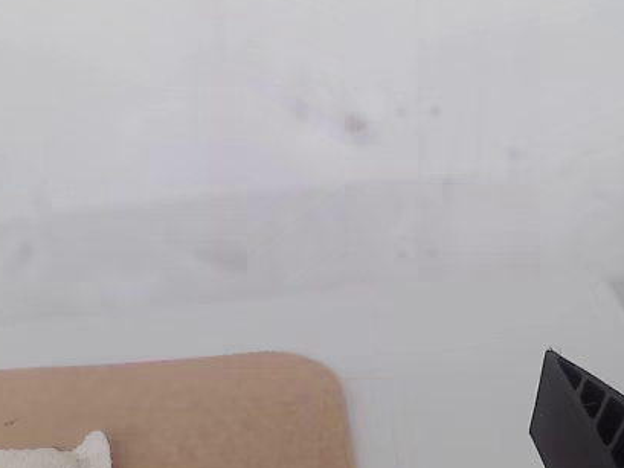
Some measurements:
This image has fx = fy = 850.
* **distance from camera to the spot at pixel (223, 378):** 44cm
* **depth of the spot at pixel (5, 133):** 74cm
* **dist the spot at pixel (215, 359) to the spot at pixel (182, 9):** 36cm
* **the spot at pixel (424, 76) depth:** 74cm
